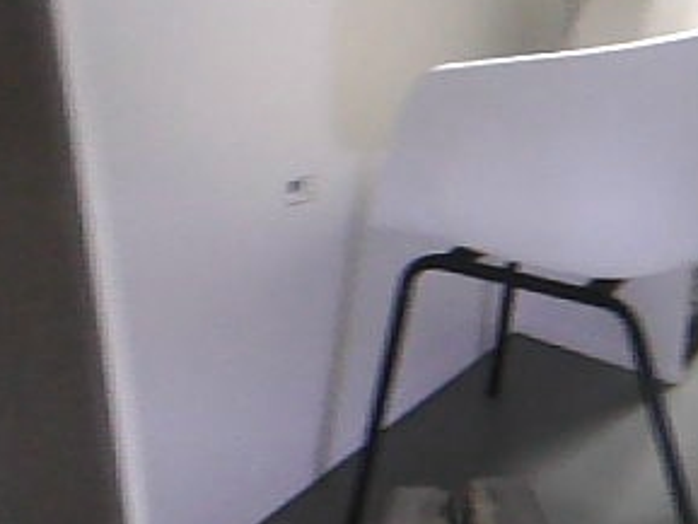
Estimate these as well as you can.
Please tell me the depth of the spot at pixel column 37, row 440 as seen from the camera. The depth is 1006 mm.
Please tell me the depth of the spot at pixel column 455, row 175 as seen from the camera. The depth is 1197 mm.
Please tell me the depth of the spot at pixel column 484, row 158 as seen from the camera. The depth is 1161 mm.
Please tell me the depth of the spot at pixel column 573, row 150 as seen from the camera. The depth is 1105 mm.
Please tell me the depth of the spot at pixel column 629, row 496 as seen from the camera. The depth is 1658 mm.
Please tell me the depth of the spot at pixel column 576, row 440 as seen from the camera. The depth is 1802 mm.
